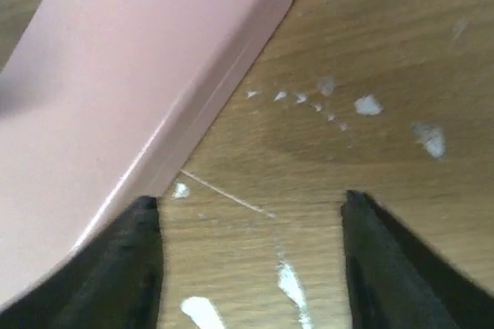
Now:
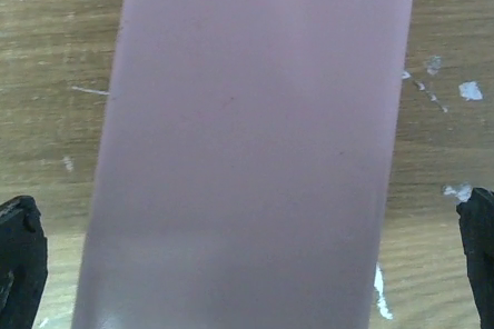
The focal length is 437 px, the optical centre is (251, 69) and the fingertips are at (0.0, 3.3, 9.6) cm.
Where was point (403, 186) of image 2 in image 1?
[311, 205]
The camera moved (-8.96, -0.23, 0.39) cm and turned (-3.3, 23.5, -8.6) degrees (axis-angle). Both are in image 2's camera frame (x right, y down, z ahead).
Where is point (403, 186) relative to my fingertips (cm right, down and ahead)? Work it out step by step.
Match in image 1: (311, 205)
Lens distortion: small
Without the rotation = (311, 205) rotated by (3.3, -23.5, 8.6) degrees = (109, 176)
Shift in x = 109 - 403 = -294 px
Pixels from centre = 109 - 251 = -142 px
Depth = (focal length * move right - pixels from centre * move ahead) / shift = (437 * (-8.96) - (-142) * 0.39) / (-294) = (-3915.52 - (-55.38)) / (-294) = -3860.14 / (-294) = 13.1 cm
Right of the camera = (x - centre x) * depth / focal length = (403 - 251) * 13.1 / 437 = 4.6 cm
Down from the camera = (y - centre y) * depth / focal length = (186 - 69) * 13.1 / 437 = 3.5 cm
Offset = (right, down, depth) - fingertips = (4.6, 3.5, 13.1) - (0.0, 3.3, 9.6) = (4.6, 0.2, 3.5) cm
Between the fingers? no
